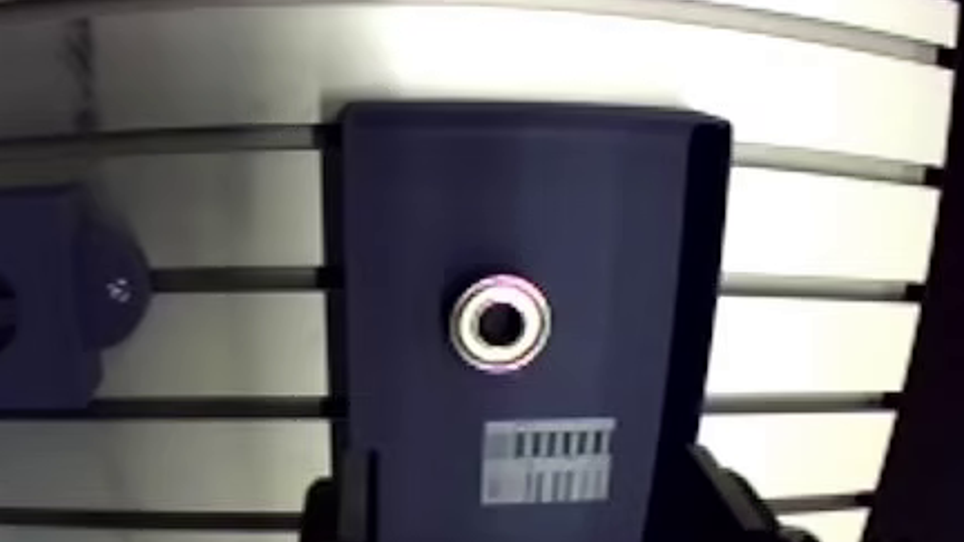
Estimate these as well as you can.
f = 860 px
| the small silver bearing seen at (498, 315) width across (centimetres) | 3.5 |
